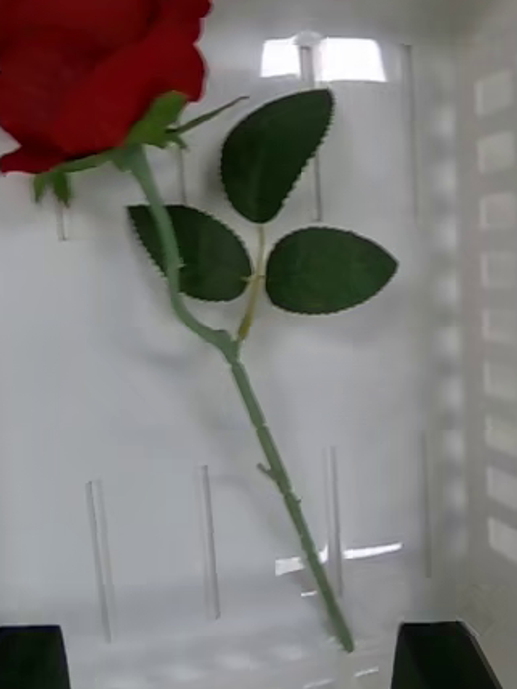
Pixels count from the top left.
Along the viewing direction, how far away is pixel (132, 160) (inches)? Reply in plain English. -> The estimated depth of pixel (132, 160) from the camera is 8.8 inches.
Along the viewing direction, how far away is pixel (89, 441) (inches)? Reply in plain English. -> The estimated depth of pixel (89, 441) from the camera is 10.5 inches.
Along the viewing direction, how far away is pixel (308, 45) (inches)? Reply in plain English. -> The estimated depth of pixel (308, 45) from the camera is 10.6 inches.
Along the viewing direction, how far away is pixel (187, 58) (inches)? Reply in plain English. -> The estimated depth of pixel (187, 58) from the camera is 7.8 inches.
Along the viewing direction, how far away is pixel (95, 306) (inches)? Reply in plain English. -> The estimated depth of pixel (95, 306) from the camera is 10.2 inches.
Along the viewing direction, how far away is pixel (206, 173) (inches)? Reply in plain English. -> The estimated depth of pixel (206, 173) from the camera is 10.5 inches.
